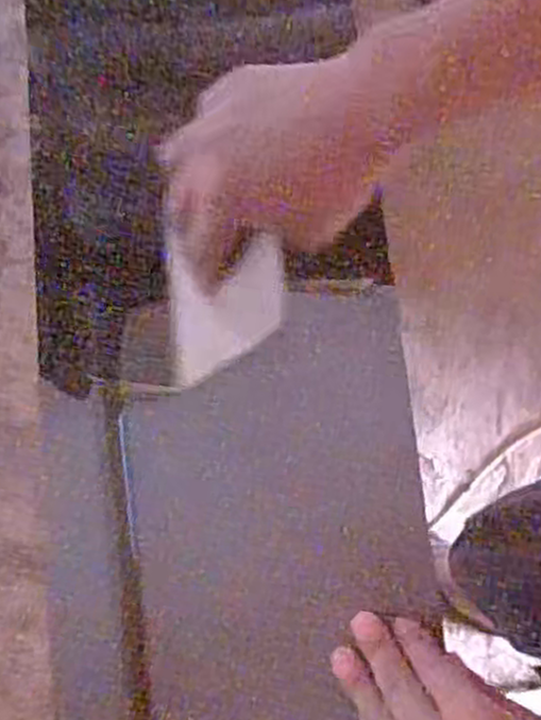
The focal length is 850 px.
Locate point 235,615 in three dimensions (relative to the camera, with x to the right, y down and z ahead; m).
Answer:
(-0.021, 0.153, 0.497)

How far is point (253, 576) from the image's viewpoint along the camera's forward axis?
50.4 centimetres

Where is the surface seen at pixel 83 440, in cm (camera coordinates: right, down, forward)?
(-11.6, 5.1, 52.1)

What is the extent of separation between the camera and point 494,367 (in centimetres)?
138.0

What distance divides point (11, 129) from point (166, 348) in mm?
203

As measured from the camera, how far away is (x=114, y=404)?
52.6cm

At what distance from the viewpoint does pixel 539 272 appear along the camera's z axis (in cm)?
141.9

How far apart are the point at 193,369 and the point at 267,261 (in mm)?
81

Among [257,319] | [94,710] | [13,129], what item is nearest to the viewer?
[94,710]

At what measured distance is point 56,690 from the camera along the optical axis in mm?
481

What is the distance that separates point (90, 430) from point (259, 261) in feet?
0.486

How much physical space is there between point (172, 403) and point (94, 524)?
0.088 m

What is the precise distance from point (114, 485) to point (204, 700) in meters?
0.138

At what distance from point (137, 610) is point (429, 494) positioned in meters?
0.894

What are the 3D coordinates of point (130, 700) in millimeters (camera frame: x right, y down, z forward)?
(-82, 199, 481)

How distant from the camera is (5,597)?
0.497m

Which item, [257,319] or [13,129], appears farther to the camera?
[13,129]

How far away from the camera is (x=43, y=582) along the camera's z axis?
499 mm

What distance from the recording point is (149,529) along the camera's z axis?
0.509 meters

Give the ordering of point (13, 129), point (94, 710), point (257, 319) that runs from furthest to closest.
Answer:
1. point (13, 129)
2. point (257, 319)
3. point (94, 710)

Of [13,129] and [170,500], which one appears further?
[13,129]

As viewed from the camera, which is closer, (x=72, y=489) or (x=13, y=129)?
(x=72, y=489)

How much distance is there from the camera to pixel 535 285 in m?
1.418
